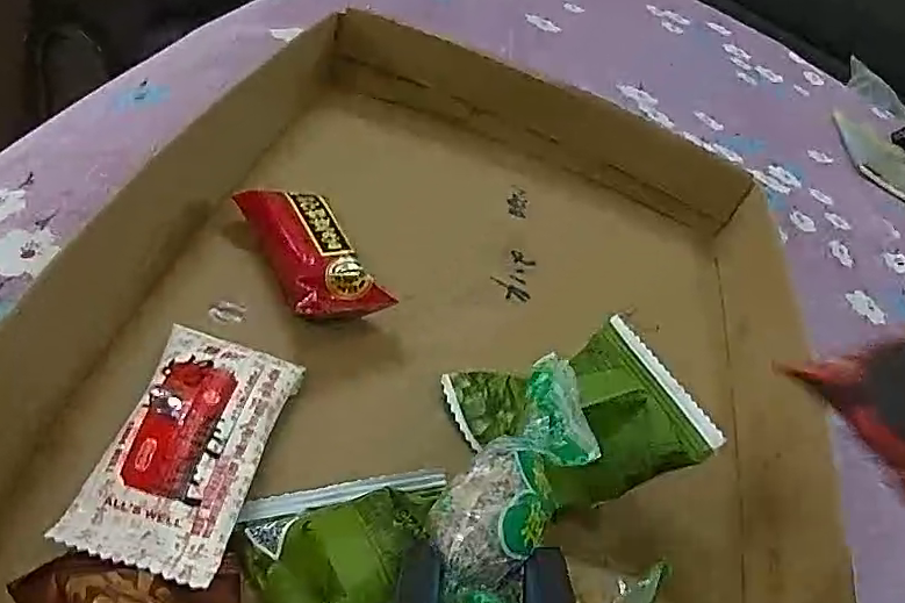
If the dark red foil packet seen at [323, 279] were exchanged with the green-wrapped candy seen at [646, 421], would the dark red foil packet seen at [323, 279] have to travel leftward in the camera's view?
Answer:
No
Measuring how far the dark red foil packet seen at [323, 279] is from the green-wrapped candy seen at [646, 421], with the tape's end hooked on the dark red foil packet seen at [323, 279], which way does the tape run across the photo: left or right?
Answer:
Right
